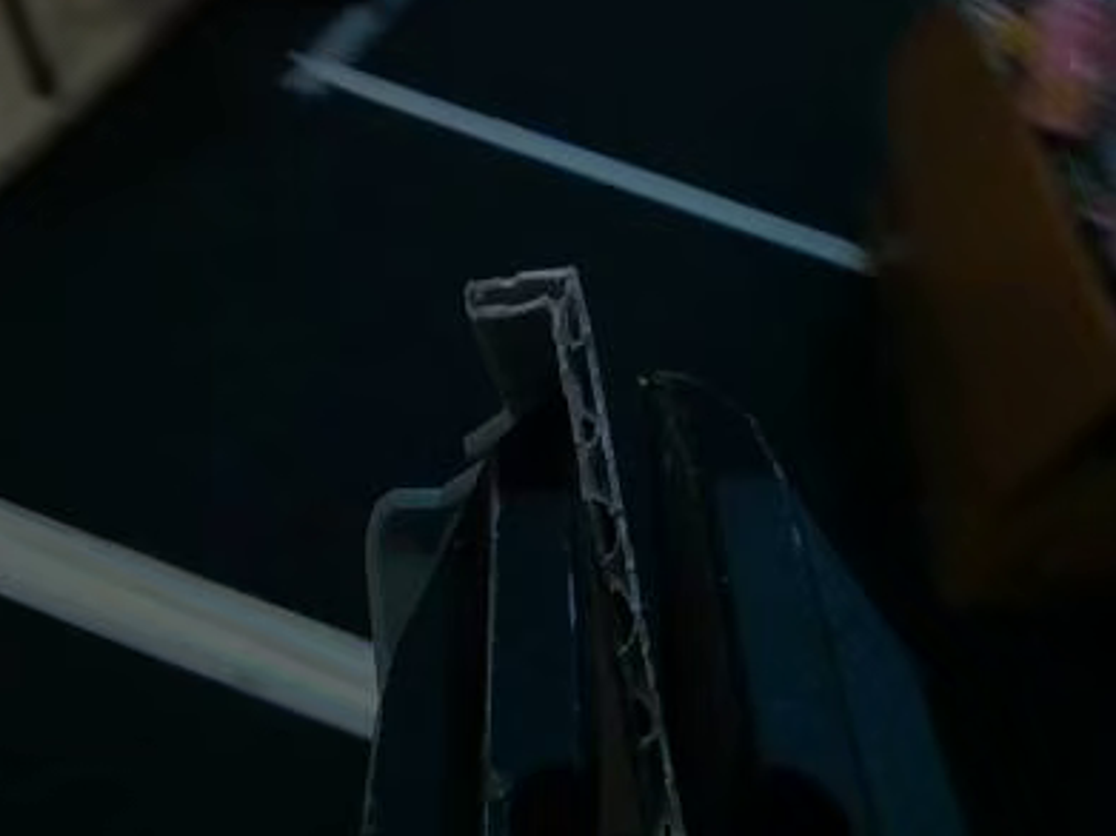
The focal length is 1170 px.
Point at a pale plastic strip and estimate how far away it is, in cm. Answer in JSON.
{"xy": [101, 589], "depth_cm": 84.5}
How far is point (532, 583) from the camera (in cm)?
7.7
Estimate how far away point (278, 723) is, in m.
0.80
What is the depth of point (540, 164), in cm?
124.0
